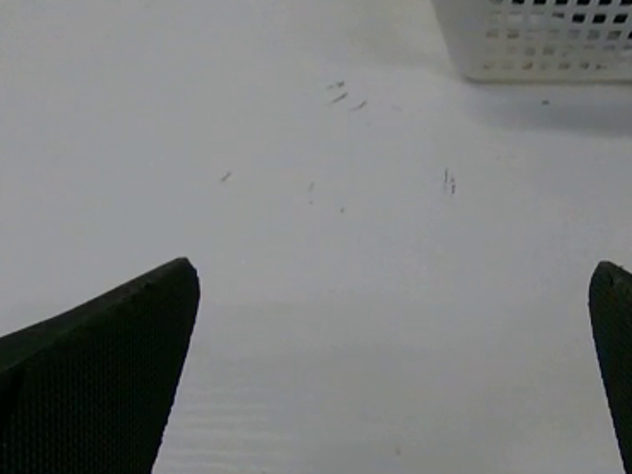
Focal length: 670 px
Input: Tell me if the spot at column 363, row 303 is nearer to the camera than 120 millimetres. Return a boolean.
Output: False
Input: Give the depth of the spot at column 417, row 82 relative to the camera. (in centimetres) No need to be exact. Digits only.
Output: 39
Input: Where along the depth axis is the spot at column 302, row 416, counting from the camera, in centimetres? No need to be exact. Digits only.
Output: 28
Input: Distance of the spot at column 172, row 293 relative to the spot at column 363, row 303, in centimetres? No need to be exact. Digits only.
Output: 18
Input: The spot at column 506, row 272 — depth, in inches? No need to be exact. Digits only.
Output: 12
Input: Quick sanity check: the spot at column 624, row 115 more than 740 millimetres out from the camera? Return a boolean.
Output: False
